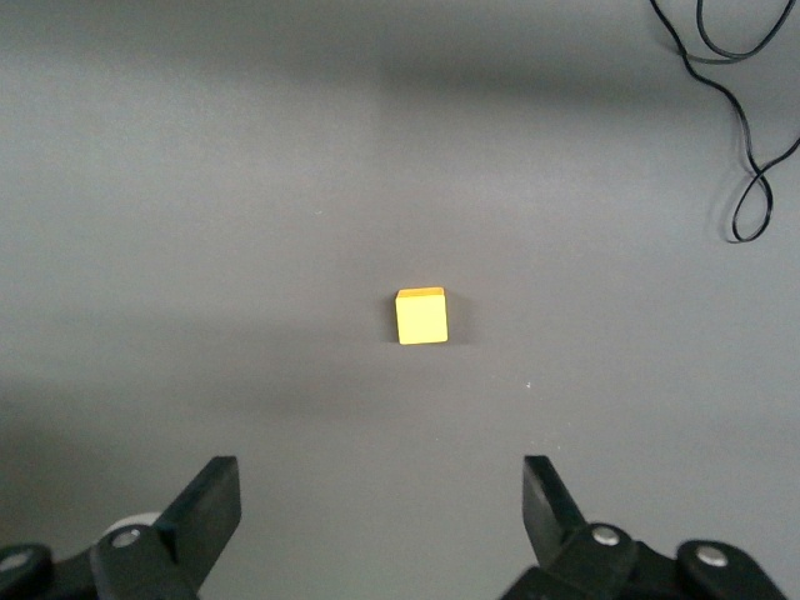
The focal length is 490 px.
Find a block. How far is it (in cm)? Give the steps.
Location: (420, 306)
Endpoints: (398, 317), (445, 314)
Size in the image = √((445 − 398)² + (317 − 314)²) = 47 px
True size ≈ 4.8 cm
Distance = focal length × true size / size in the image = 490 × 4.8 / 47 = 50.0 cm
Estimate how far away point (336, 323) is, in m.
0.553
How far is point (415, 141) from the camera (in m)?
0.514
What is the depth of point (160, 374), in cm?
57.4
